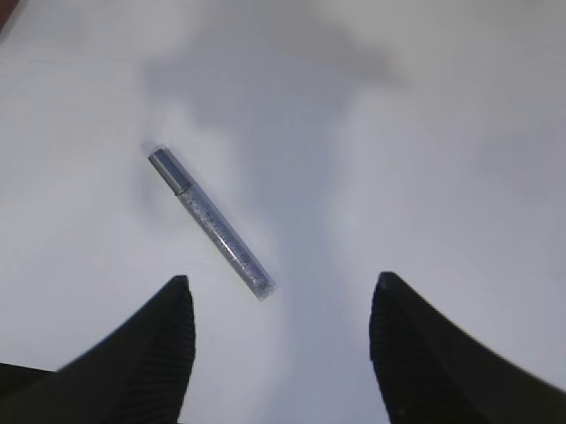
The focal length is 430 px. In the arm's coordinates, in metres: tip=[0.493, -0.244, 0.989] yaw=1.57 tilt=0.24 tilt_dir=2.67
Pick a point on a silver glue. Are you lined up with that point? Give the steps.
Silver glue: pixel (213, 225)
Going straight down, the gripper lands at: (245, 174)
Gap right in the image ≈ -0.023 m
Gap up in the image ≈ -0.033 m
Image right, in the arm's axes = (cos(yaw), sin(yaw)) = (cos(1.57), sin(1.57)) = (0.001, 1.000)
Image up, in the arm's axes = (-sin(yaw), cos(yaw)) = (-1.000, 0.001)
Move = gap right · image right + gap up · image up = -0.023 · (0.001, 1.000) + (-0.033) · (-1.000, 0.001) = (0.033, -0.023) m
Goal = tip + move = (0.493, -0.244) + (0.033, -0.023) = (0.526, -0.267) m
Distance to move = √(0.033² + (-0.023)²) = 0.040 m
Lined up (within 0.02 m)? 0.040 ≥ 0.02, so no
